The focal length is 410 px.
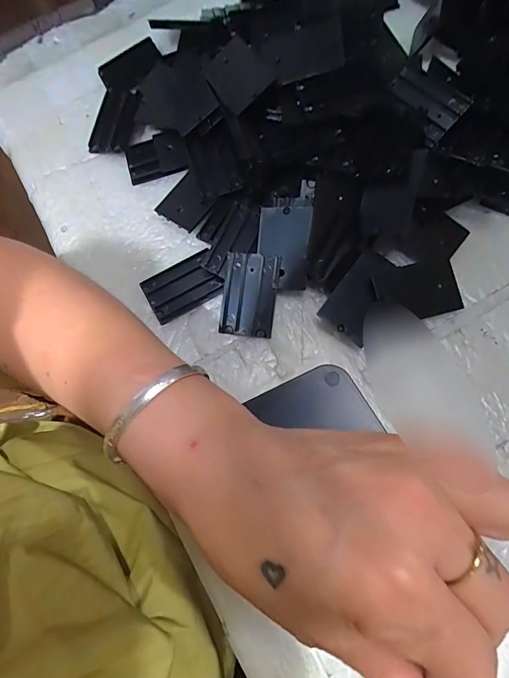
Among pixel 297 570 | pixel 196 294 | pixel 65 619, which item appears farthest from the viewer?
pixel 196 294

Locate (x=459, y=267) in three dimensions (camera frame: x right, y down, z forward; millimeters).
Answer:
(136, -47, 269)

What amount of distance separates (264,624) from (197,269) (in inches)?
8.65

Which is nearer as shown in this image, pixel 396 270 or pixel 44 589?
pixel 44 589

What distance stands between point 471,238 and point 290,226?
0.123 meters

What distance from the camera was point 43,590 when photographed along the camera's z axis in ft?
0.614

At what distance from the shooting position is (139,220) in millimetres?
307

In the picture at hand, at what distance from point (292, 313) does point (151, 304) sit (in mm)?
98

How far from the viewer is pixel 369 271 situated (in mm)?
259

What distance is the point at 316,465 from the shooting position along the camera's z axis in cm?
13.6

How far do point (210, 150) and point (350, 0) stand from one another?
0.139 m

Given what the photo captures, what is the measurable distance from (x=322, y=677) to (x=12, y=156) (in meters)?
0.433

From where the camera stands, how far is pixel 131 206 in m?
0.311

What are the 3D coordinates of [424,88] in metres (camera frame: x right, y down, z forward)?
(0.120, -0.177, 0.287)

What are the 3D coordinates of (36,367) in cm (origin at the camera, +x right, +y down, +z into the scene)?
(-10.2, 1.3, 18.9)

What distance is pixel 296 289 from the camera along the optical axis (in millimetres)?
273

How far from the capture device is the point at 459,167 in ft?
0.873

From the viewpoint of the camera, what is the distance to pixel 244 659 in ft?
0.735

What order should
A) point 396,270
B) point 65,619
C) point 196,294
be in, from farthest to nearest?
point 196,294, point 396,270, point 65,619

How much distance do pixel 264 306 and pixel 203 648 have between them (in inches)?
8.97

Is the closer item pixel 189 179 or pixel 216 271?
pixel 216 271

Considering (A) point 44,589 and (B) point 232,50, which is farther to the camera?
(B) point 232,50

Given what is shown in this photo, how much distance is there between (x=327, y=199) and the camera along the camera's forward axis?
0.268 metres
